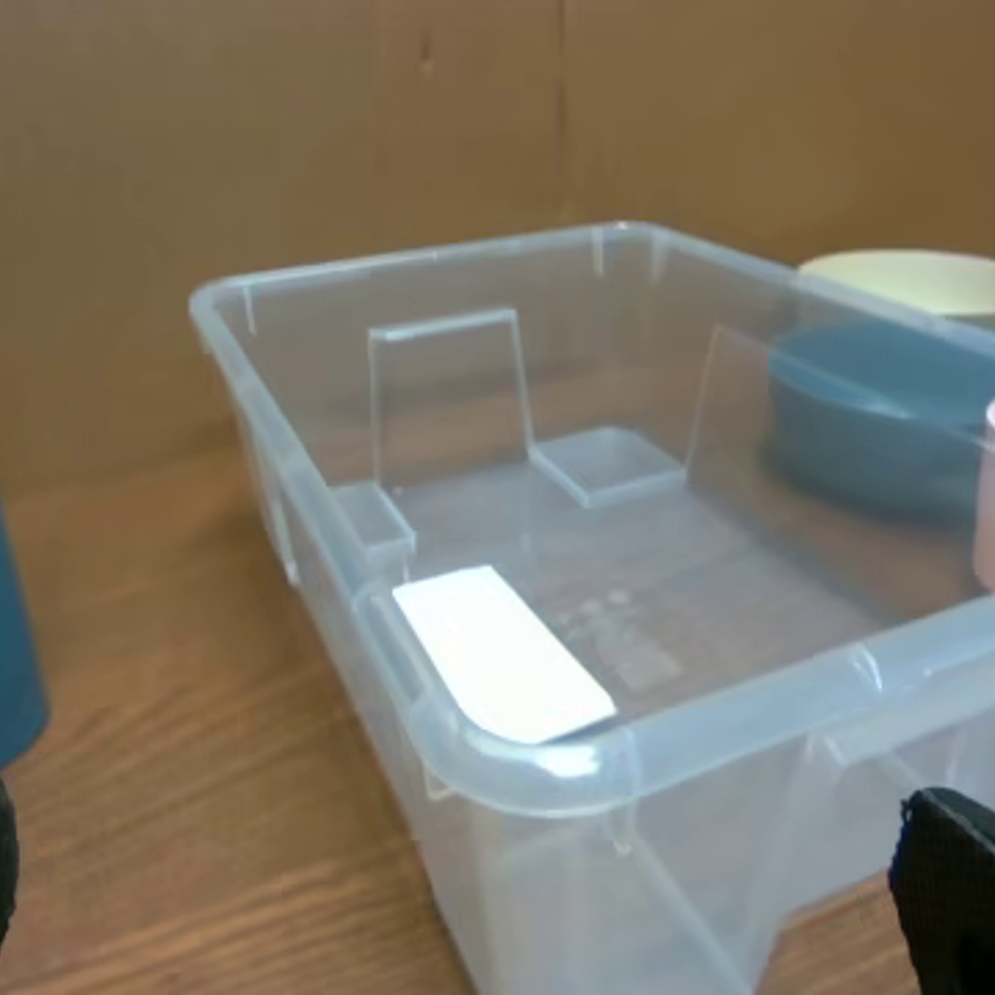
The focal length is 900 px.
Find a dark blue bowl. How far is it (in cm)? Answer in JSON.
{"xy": [885, 391], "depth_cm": 38.8}
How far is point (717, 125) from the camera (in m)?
0.67
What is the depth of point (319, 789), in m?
0.34
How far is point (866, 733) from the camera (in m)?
0.20
